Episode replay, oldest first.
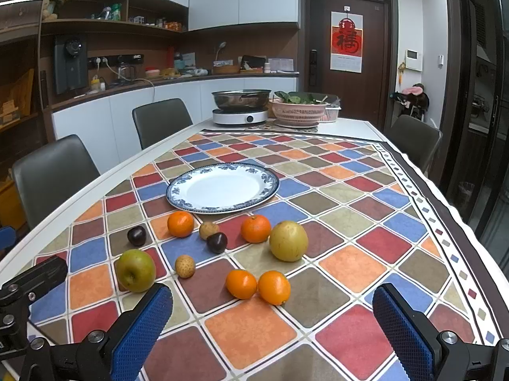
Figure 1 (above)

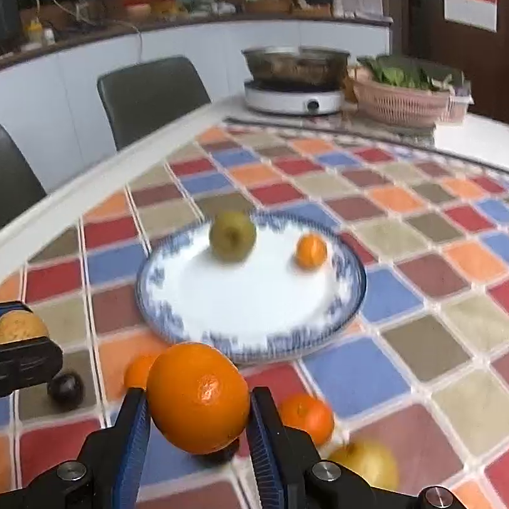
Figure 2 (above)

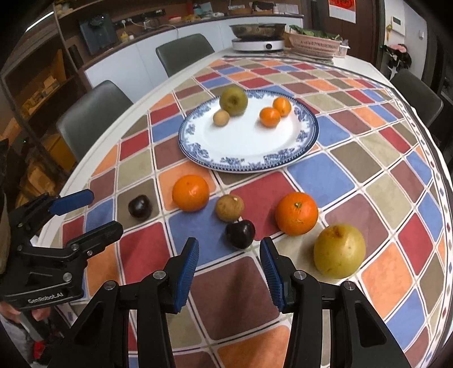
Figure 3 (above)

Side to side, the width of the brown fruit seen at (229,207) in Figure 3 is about 2.7 cm.
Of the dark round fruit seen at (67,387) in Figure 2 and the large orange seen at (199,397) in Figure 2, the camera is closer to the large orange.
